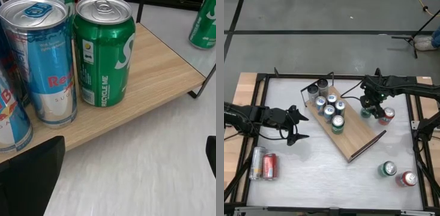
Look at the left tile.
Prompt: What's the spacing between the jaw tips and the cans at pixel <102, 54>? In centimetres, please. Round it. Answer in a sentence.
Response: The fingertips are 11 centimetres from the cans at pixel <102, 54>.

